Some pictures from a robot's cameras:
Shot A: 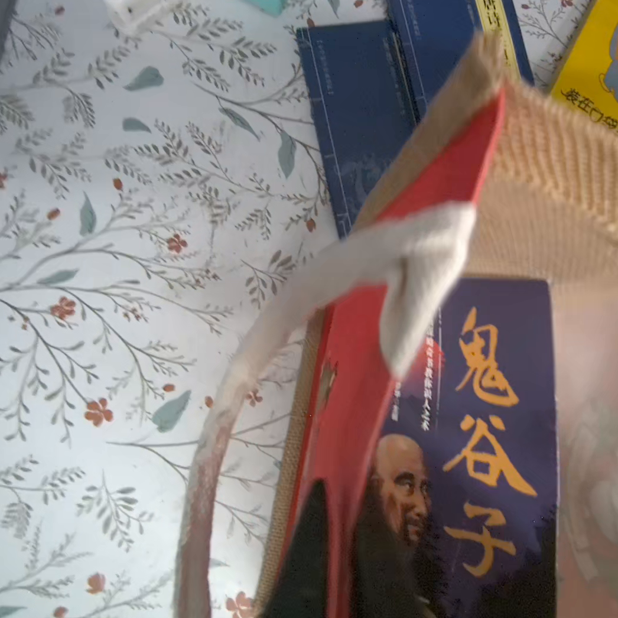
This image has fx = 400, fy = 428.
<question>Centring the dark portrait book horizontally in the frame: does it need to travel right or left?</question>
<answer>left</answer>
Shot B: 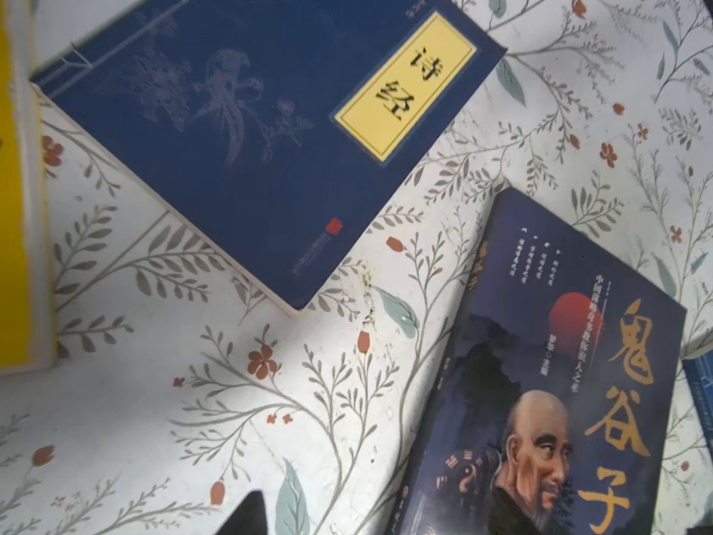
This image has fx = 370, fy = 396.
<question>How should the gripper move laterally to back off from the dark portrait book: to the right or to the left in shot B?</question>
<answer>left</answer>
